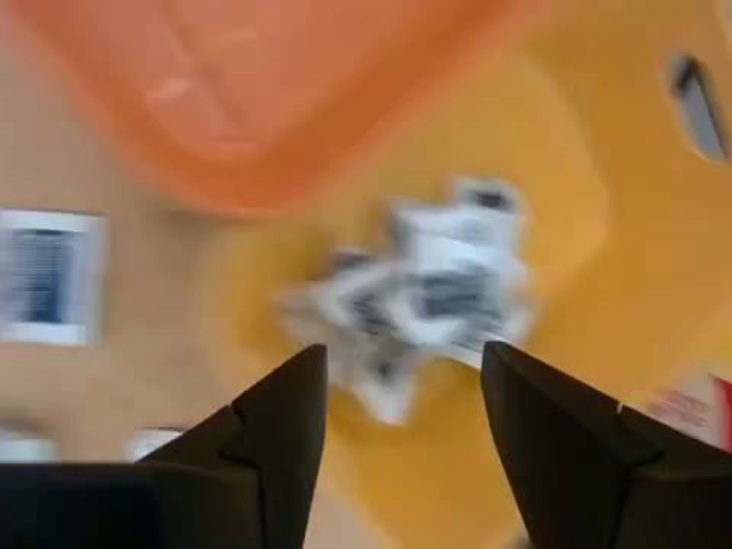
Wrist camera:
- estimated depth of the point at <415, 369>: 235 millimetres.
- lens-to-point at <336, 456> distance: 188 millimetres.
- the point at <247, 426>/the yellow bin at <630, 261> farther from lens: The yellow bin at <630, 261>.
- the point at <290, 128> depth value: 194 millimetres.
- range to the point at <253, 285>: 202 millimetres.
